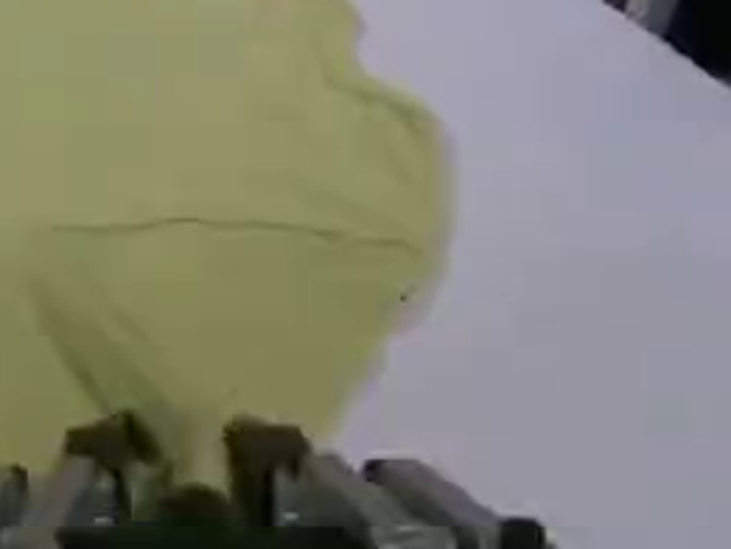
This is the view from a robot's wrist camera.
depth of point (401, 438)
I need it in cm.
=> 25.3
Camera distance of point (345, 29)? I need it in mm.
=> 493
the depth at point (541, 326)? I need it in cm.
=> 31.1
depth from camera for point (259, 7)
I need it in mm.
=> 495
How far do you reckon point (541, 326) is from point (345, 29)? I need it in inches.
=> 9.5
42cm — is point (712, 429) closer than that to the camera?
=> yes
